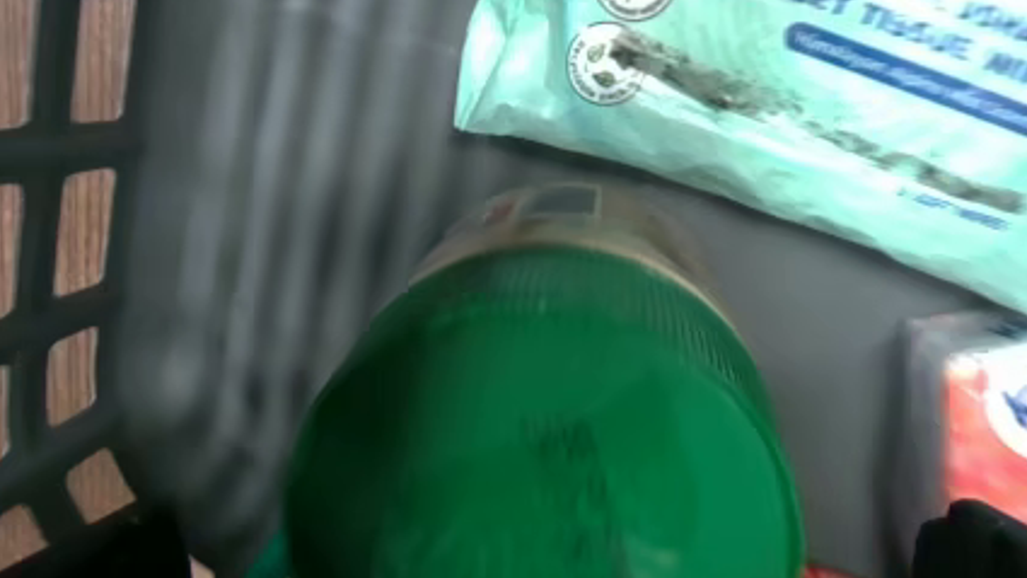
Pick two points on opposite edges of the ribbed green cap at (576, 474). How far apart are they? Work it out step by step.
True size ≈ 6.0 cm
Edges: (291, 474), (786, 474)
Size in the image = 786 - 291 = 495 px
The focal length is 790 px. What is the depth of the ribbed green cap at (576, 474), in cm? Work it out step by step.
Depth = focal length * true size / size in the image = 790 * 6.0 / 495 = 9.6 cm
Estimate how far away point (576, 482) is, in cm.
9.2
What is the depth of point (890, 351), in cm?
17.4
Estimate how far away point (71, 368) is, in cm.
15.9
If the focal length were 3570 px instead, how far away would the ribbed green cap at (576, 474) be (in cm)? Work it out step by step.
Depth = focal length * true size / size in the image = 3570 * 6.0 / 495 = 43.3 cm
